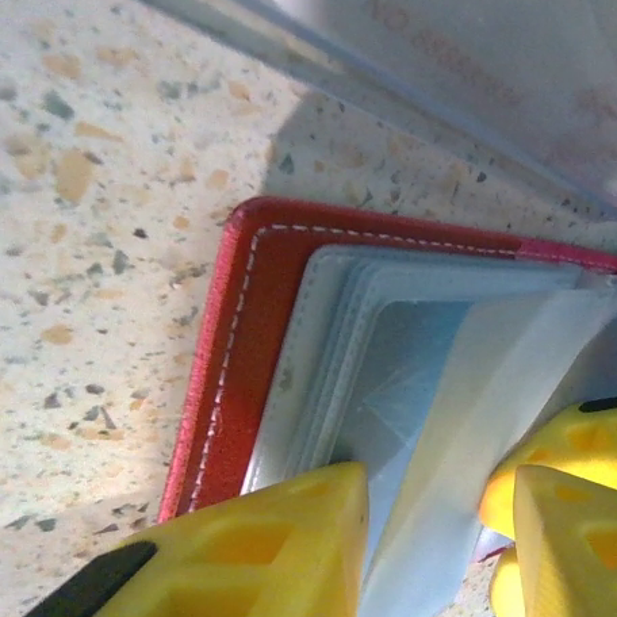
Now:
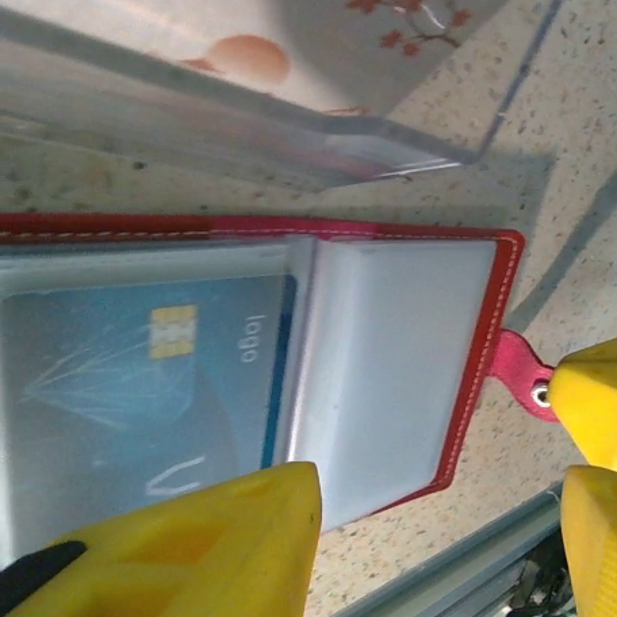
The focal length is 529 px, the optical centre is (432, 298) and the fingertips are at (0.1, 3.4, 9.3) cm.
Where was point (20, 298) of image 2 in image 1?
[397, 305]
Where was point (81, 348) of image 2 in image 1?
[415, 360]
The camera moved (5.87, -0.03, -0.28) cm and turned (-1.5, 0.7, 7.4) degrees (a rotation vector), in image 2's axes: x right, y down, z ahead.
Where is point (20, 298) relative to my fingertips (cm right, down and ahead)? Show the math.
Match in image 1: (397, 305)
Lens distortion: small
Without the rotation = (397, 305) rotated by (1.5, -0.7, -7.4) degrees = (391, 296)
Parallax in x = 391 - 20 = 371 px
Pixels from centre = 391 - 432 = -41 px
Depth = (focal length * move right - pixels from centre * move ahead) / parallax = (529 * 5.87 - (-41) * (-0.28)) / 371 = (3105.23 - 11.48) / 371 = 3093.75 / 371 = 8.3 cm
Right of the camera = (x - centre x) * depth / focal length = (20 - 432) * 8.3 / 529 = -6.5 cm
Down from the camera = (y - centre y) * depth / focal length = (298 - 298) * 8.3 / 529 = 0.0 cm
Offset = (right, down, depth) - fingertips = (-6.5, 0.0, 8.3) - (0.1, 3.4, 9.3) = (-6.6, -3.4, -1.0) cm
Would closing now pinch that exact spot? no
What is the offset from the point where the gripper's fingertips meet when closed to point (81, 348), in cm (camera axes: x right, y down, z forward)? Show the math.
Match in image 1: (415, 360)
Lens distortion: small
Without the rotation = (415, 360) rotated by (1.5, -0.7, -7.4) degrees = (416, 348)
Parallax in x = 416 - 81 = 335 px
Pixels from centre = 416 - 432 = -16 px
Depth = (focal length * move right - pixels from centre * move ahead) / parallax = (529 * 5.87 - (-16) * (-0.28)) / 335 = (3105.23 - 4.48) / 335 = 3100.75 / 335 = 9.3 cm
Right of the camera = (x - centre x) * depth / focal length = (81 - 432) * 9.3 / 529 = -6.2 cm
Down from the camera = (y - centre y) * depth / focal length = (348 - 298) * 9.3 / 529 = 0.9 cm
Offset = (right, down, depth) - fingertips = (-6.2, 0.9, 9.3) - (0.1, 3.4, 9.3) = (-6.3, -2.5, 0.0) cm
Would closing now pinch that exact spot? no
